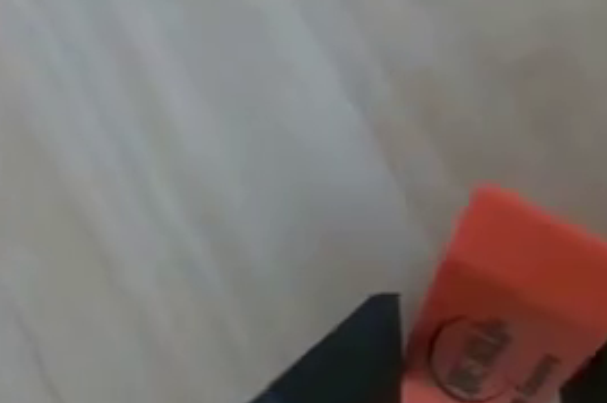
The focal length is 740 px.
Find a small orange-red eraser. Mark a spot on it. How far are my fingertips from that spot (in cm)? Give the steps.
Where the fingertips would meet: at (483, 331), depth ≈ 11.0 cm
Small orange-red eraser: at (510, 318), depth ≈ 8.9 cm
Ahead = object depth - fingertip depth = 8.9 - 11.0 = -2.1 cm
Right of the fingertips ≈ 0.1 cm
Down from the fingertips ≈ -0.5 cm
Distance = sqrt(ahead^2 + right^2 + down^2) = sqrt((-2.1)^2 + 0.1^2 + (-0.5)^2) = 2.2 cm
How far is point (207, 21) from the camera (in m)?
0.111
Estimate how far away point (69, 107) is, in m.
0.115
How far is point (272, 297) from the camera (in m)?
0.114
